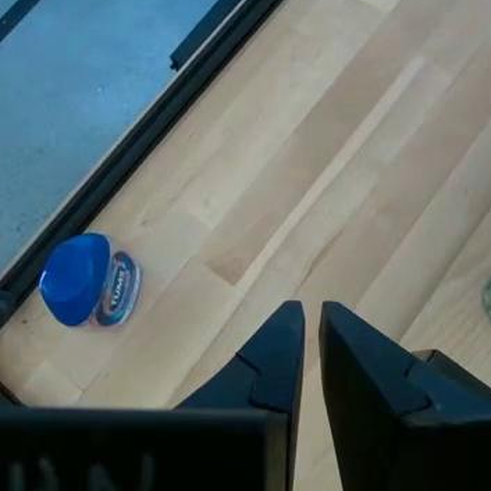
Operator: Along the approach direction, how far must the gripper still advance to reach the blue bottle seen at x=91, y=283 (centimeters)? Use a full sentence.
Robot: The gripper's remaining advance to be level with the blue bottle seen at x=91, y=283 is 19.4 cm.
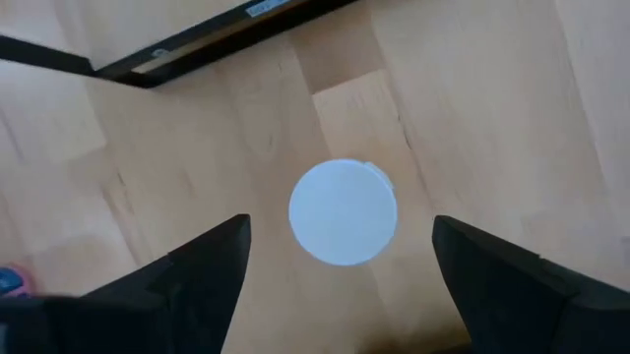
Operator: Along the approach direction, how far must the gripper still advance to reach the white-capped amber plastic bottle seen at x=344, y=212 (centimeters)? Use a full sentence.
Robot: The gripper's remaining advance to be level with the white-capped amber plastic bottle seen at x=344, y=212 is 2.5 cm.
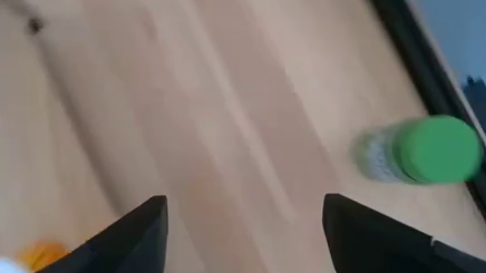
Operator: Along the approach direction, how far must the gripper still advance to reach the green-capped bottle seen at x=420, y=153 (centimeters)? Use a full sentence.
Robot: The gripper's remaining advance to be level with the green-capped bottle seen at x=420, y=153 is 11.9 cm.
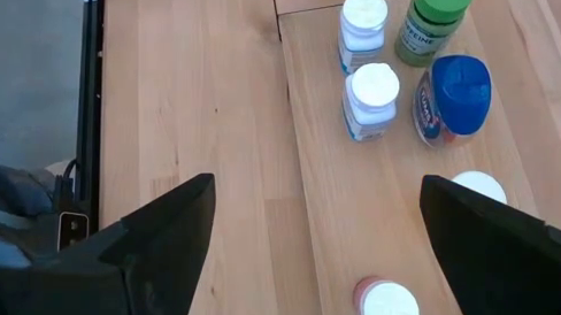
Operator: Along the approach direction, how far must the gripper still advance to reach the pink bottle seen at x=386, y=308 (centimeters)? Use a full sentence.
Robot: The gripper's remaining advance to be level with the pink bottle seen at x=386, y=308 is 10.3 cm.
